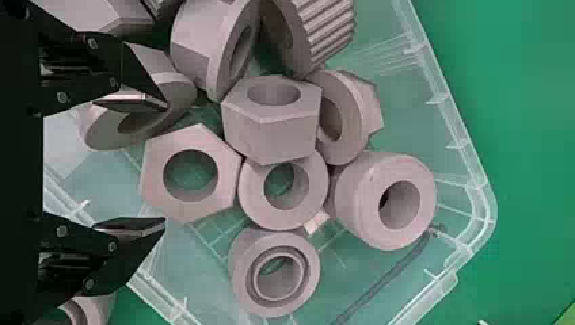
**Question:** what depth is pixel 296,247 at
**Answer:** about 0.314 m

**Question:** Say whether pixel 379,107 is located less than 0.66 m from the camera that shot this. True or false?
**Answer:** true

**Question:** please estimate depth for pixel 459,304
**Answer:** about 0.485 m

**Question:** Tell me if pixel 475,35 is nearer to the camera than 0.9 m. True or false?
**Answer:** true

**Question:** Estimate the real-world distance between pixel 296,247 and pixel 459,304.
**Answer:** about 0.356 m

